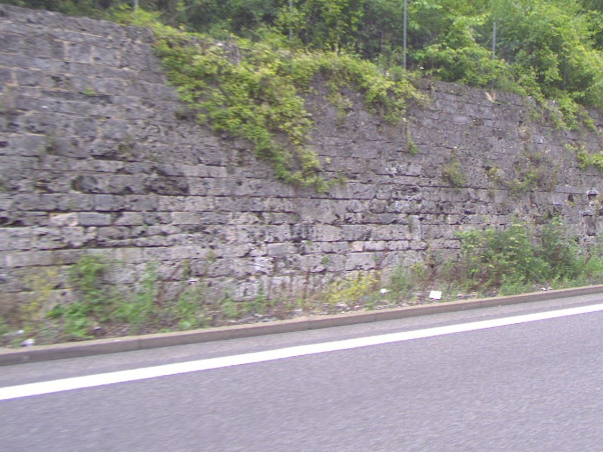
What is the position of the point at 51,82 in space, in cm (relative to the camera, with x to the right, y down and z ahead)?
(-311, -173, 679)

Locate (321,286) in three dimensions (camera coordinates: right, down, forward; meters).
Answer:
(0.31, 0.86, 7.78)

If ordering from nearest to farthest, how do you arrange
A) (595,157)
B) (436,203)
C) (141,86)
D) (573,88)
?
(141,86) → (436,203) → (595,157) → (573,88)

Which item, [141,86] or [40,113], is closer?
[40,113]

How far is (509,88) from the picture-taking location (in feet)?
35.9

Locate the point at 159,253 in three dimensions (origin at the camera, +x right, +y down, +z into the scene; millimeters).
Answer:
(-1787, 332, 6872)

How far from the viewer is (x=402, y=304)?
7439mm

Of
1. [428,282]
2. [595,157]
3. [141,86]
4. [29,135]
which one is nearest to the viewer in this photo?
[29,135]

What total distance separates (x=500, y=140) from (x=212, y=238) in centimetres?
637

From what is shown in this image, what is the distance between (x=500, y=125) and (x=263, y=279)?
6.22 metres

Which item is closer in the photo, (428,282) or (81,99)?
(81,99)

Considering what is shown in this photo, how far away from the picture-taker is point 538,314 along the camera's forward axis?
7.23 m

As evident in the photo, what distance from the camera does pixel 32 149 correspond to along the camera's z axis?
6526 millimetres

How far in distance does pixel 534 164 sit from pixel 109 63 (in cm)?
826

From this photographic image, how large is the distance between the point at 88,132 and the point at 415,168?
17.1 ft

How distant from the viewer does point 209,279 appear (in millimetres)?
7176

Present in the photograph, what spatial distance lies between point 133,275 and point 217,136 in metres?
2.24

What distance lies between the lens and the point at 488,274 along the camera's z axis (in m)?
8.92

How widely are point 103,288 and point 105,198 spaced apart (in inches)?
43.5

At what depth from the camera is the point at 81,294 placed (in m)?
6.39

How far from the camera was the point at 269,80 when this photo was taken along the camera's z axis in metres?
8.08

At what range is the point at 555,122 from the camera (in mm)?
11358
